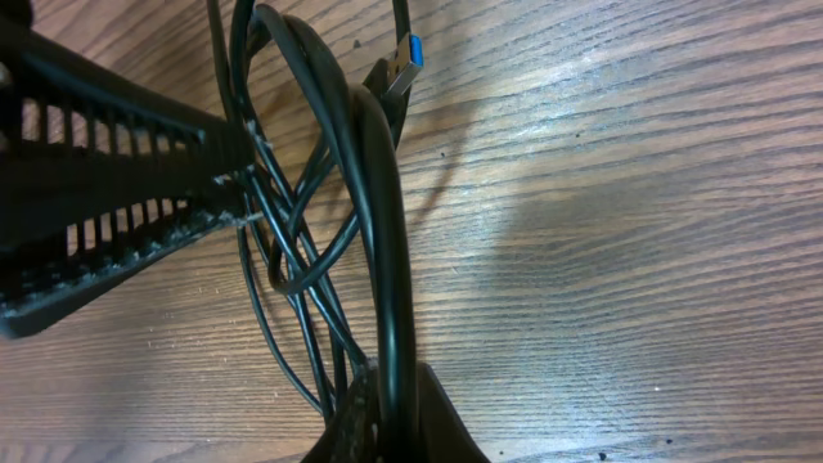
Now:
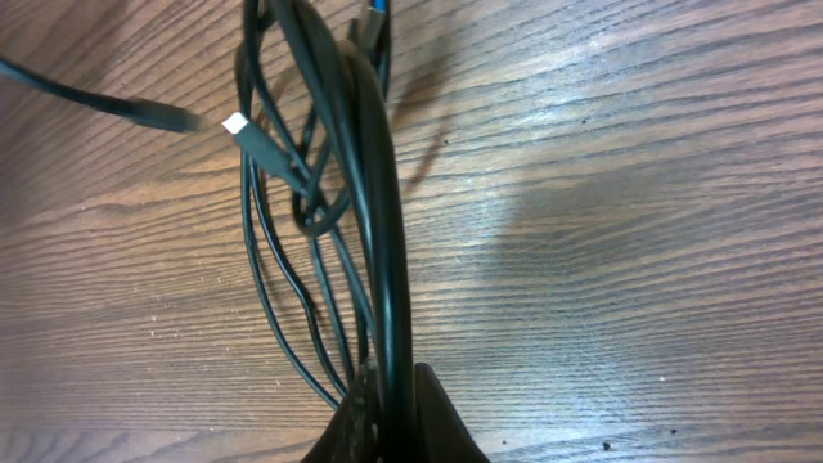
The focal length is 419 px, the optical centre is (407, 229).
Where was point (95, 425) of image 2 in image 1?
[91, 436]
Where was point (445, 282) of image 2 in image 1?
[442, 292]
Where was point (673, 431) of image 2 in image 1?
[668, 441]
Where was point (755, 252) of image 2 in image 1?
[746, 264]
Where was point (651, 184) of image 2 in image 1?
[644, 197]
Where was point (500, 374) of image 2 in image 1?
[497, 385]
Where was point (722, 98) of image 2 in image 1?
[711, 113]
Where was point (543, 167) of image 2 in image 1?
[538, 180]
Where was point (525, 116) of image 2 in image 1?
[520, 130]
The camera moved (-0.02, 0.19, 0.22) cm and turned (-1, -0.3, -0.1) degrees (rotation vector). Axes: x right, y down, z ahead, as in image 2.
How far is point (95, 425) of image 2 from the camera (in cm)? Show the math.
In image 1: (91, 436)
Lens distortion: small
Without the rotation = (91, 436) rotated by (1, 0.3, 0.1) degrees = (97, 426)
Disparity in x = 97 - 95 = 2 px, too small to triangulate
Estimated depth ≈ 30.9 cm
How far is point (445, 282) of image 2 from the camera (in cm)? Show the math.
In image 1: (442, 292)
Lens distortion: small
Without the rotation = (442, 292) rotated by (1, 0.3, 0.1) degrees = (444, 285)
Disparity in y = 285 - 282 = 3 px, too small to triangulate
Estimated depth ≈ 19.8 cm
